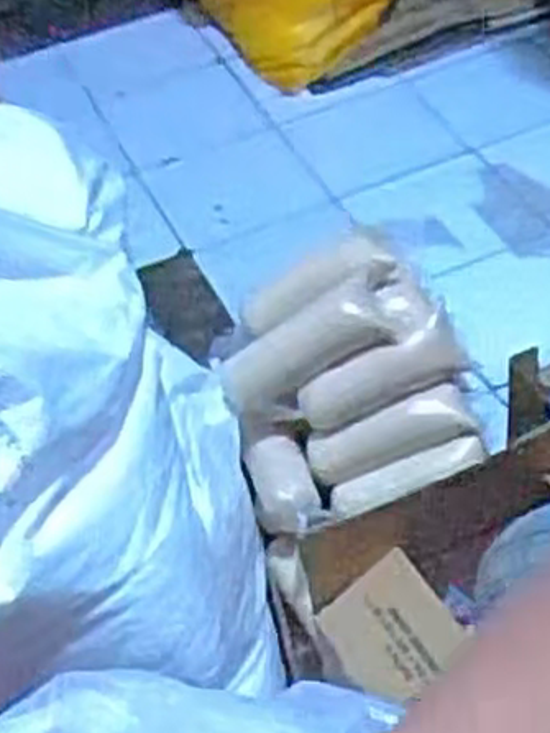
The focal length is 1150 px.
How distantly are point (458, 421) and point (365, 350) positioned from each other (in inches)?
4.01

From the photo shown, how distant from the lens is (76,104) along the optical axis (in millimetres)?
1646

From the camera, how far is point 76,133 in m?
1.583

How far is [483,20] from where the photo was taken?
1.827 meters

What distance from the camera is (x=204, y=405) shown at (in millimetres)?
963

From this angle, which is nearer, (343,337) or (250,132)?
(343,337)

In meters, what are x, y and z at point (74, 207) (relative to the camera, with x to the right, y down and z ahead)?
(-0.192, -0.149, 1.174)

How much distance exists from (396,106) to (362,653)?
1128mm

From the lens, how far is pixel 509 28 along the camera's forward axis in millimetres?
1779

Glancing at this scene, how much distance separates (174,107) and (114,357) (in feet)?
3.466

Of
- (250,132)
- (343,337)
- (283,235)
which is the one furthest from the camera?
(250,132)

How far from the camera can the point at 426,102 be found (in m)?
1.700

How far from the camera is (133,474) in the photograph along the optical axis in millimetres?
703

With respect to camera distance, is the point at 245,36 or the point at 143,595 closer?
the point at 143,595

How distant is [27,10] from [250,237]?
3.072 ft

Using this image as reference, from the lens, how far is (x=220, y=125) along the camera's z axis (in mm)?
1676

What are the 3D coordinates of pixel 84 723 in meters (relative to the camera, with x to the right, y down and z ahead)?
(-0.081, 0.150, 0.474)

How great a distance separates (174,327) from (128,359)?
28.30 inches

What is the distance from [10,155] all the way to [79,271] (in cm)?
38.5

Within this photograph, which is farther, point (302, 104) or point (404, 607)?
point (302, 104)

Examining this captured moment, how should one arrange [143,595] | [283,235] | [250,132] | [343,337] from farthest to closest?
[250,132], [283,235], [343,337], [143,595]

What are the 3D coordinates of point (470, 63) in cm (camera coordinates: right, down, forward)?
(28.8, -43.5, 174.4)

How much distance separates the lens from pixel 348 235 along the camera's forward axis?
1479 mm
